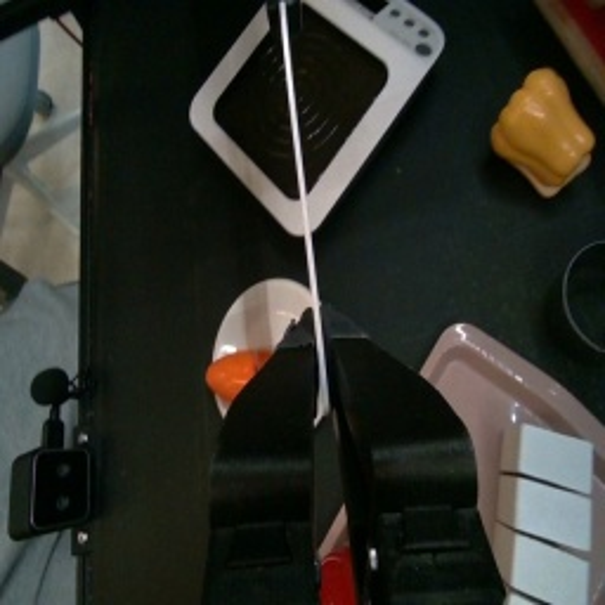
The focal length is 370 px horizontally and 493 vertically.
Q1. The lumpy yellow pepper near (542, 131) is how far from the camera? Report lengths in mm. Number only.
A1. 282

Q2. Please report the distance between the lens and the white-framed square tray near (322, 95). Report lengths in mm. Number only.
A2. 371

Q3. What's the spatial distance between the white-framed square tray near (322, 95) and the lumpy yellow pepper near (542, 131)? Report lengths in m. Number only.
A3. 0.195

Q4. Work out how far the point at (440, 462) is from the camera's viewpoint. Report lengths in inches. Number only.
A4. 2.8

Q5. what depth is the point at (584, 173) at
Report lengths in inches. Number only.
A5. 12.2

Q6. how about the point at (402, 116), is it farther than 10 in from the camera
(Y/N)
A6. Y.

